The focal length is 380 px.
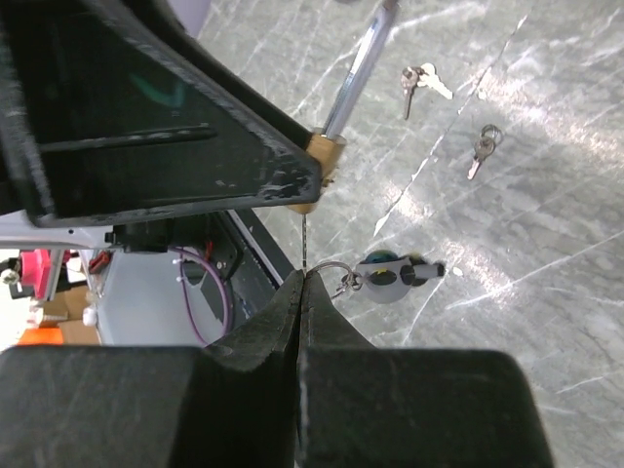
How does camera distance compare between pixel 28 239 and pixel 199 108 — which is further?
pixel 28 239

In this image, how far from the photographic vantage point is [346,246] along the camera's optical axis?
0.398 m

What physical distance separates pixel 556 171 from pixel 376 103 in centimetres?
17.7

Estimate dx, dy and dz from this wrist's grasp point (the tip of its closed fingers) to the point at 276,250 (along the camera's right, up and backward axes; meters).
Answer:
(-0.048, -0.004, -0.331)

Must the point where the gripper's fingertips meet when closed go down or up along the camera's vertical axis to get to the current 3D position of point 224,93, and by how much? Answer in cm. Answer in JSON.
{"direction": "up", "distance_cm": 5.9}

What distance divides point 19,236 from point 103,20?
0.401 m

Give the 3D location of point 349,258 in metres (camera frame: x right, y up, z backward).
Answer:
(0.031, -0.027, -0.394)

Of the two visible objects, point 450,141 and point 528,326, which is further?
point 450,141

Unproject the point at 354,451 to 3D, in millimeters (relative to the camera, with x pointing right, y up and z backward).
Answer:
(3, -17, -29)

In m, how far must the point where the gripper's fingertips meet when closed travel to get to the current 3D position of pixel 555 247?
0.205

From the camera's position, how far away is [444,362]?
0.034 m

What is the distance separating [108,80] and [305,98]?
14.18 inches

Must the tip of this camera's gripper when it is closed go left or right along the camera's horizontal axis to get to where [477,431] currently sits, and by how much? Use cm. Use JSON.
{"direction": "right", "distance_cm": 1.8}

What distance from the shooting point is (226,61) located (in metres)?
0.580

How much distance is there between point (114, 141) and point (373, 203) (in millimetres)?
286

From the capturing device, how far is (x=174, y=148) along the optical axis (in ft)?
0.385

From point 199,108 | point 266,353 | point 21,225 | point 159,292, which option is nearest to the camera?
point 266,353

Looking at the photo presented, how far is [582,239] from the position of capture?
25.4cm

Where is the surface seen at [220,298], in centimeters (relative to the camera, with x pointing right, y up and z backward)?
(-14.2, -9.6, -55.3)

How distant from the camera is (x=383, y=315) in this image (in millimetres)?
362

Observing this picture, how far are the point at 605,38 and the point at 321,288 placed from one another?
0.883 ft

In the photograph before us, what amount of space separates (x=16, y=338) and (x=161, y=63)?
267.3 cm

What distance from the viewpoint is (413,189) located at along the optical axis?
0.346 m

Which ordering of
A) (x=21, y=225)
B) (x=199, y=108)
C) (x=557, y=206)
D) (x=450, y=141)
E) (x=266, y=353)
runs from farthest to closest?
(x=21, y=225)
(x=450, y=141)
(x=557, y=206)
(x=199, y=108)
(x=266, y=353)

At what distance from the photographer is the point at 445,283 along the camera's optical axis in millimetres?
320

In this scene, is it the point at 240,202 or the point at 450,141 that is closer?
the point at 240,202

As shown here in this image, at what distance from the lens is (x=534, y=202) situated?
0.902 feet
